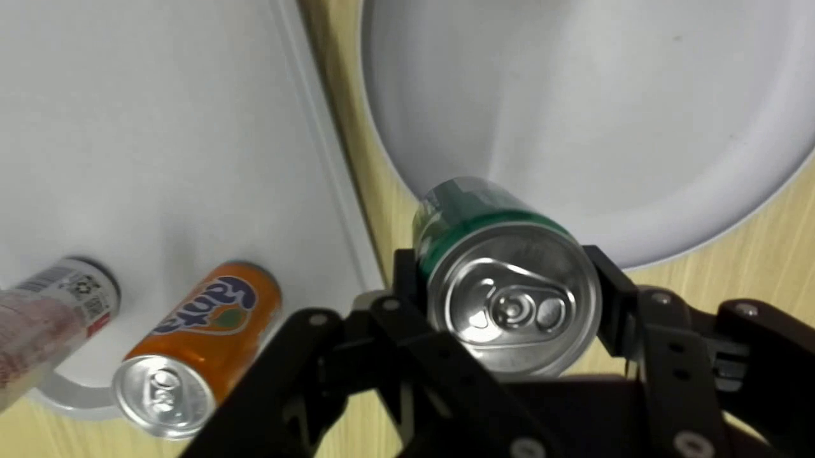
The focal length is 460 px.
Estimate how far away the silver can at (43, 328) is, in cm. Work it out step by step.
Real size ≈ 5.4 cm
Endpoints: (10, 288), (67, 357)
Size in the image = sqrt((67 - 10)^2 + (357 - 288)^2) = 89 px
Depth = focal length * real size / size in the image = 460 * 5.4 / 89 = 27.9 cm
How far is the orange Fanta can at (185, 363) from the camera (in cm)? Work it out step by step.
Real size ≈ 11.4 cm
Endpoints: (136, 424), (263, 269)
Size in the image = sqrt((263 - 136)^2 + (424 - 269)^2) = 200 px
Depth = focal length * real size / size in the image = 460 * 11.4 / 200 = 26.2 cm
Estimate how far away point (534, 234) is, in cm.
13.9
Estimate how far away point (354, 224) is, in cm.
29.3
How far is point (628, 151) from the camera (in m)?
0.279
